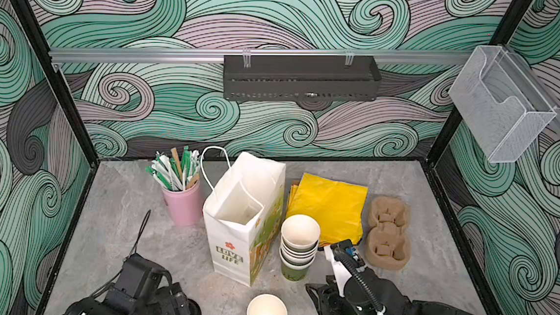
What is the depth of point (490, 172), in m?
0.994
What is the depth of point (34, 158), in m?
0.946
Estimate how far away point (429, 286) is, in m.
0.942
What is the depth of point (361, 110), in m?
1.130
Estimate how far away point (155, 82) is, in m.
1.059
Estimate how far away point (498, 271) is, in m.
0.961
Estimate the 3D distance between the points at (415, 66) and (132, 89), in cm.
82.8
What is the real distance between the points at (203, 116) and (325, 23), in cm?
45.4
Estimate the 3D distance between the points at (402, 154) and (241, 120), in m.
0.589
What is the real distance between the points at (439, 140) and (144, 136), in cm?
98.8
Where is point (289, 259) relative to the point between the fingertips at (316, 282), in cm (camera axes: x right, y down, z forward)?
-4.1, -2.2, 12.1
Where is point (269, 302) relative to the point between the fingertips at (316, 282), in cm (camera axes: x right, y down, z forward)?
-9.1, 6.7, 8.2
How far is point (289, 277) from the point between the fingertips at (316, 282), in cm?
21.2
